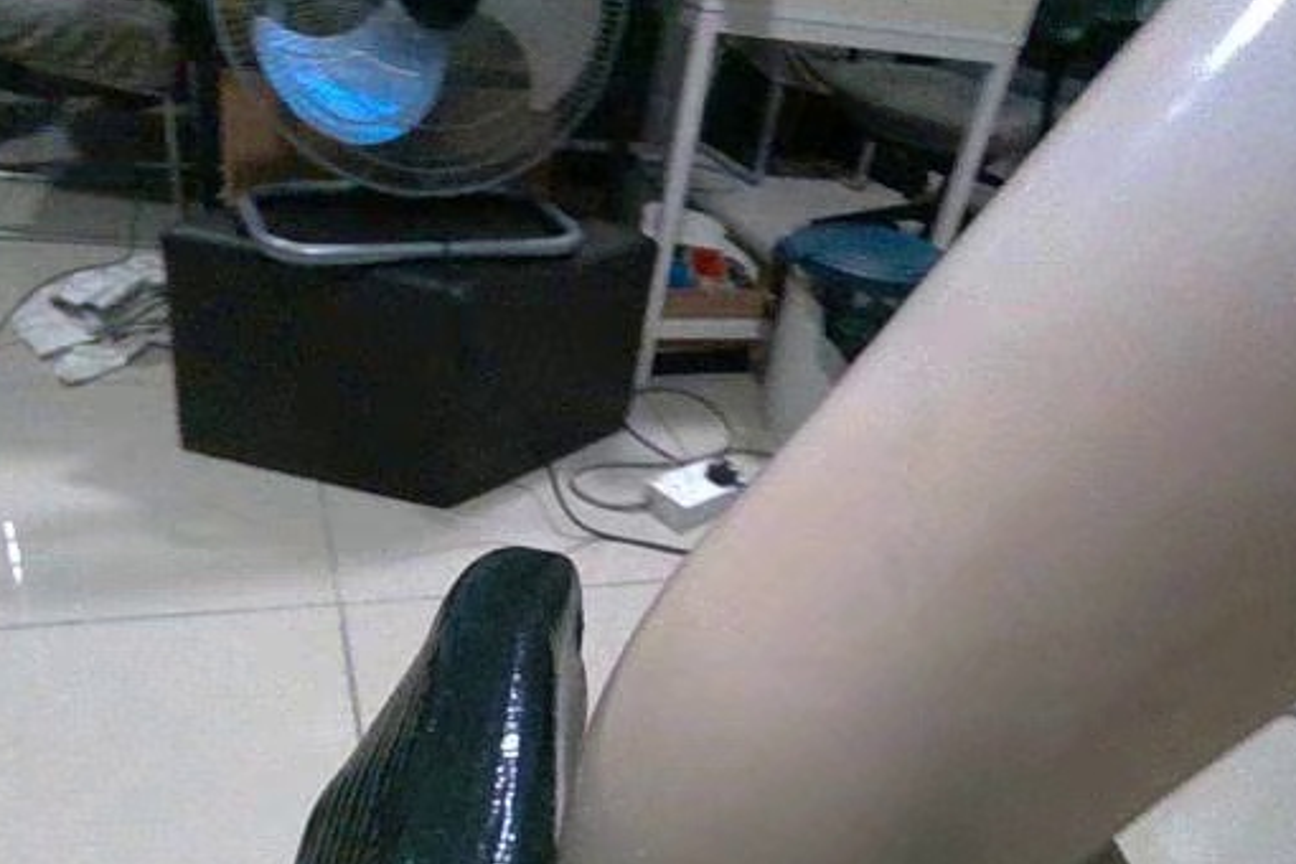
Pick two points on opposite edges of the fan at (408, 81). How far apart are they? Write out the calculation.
Real size ≈ 35.4 cm
Edge pixels: (260, 81), (603, 81)
Apparent size = 603 − 260 = 343 px
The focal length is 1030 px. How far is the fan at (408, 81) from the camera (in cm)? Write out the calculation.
Distance from the camera = focal length × real size / apparent size = 1030 × 35.4 / 343 = 106.3 cm
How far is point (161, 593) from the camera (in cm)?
101.3
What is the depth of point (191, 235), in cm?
107.9
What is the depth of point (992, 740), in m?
0.067
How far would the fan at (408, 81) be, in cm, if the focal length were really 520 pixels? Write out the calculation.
Distance from the camera = focal length × real size / apparent size = 520 × 35.4 / 343 = 53.7 cm
